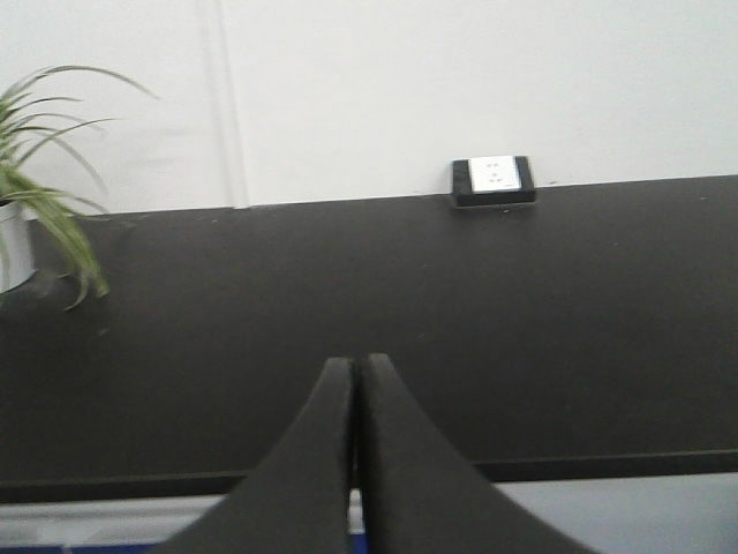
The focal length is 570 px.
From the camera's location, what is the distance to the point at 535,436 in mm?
494

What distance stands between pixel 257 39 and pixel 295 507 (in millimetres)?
1069

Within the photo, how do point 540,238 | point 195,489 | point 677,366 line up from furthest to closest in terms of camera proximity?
point 540,238 > point 677,366 > point 195,489

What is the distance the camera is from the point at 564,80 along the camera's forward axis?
1.06 meters

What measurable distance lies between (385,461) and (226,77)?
1.07 m

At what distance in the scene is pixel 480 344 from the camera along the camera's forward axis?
2.069ft

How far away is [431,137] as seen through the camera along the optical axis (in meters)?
1.10

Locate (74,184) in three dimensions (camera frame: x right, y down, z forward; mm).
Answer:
(-562, -134, 1144)

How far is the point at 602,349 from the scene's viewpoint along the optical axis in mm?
605

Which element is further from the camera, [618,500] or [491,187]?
[491,187]

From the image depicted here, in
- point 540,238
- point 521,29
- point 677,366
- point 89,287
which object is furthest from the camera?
point 521,29

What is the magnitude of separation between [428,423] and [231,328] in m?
0.64

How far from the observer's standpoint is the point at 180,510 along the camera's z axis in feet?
1.67

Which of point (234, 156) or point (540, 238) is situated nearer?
point (540, 238)

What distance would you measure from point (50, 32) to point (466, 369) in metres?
0.95

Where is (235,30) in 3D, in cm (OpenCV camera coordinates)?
(-21.7, -39.8, 103.2)

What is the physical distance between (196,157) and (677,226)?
0.86 meters

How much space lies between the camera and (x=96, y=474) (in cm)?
49.5

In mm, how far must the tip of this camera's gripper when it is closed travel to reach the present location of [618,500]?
453

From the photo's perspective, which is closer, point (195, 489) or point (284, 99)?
point (195, 489)

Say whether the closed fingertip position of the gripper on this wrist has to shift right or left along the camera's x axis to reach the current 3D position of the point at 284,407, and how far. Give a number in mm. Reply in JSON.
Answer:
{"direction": "left", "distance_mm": 70}

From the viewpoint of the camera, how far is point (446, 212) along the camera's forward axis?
1.04 meters

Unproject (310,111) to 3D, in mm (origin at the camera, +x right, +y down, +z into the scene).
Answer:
(-86, -267, 1087)

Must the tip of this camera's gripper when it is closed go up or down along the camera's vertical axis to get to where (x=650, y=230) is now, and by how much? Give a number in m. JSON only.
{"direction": "up", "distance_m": 0.062}

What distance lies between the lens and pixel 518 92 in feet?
3.51

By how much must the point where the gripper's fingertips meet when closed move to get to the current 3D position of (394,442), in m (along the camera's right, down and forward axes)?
(0.005, -0.002, -0.038)

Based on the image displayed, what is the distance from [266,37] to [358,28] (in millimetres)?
166
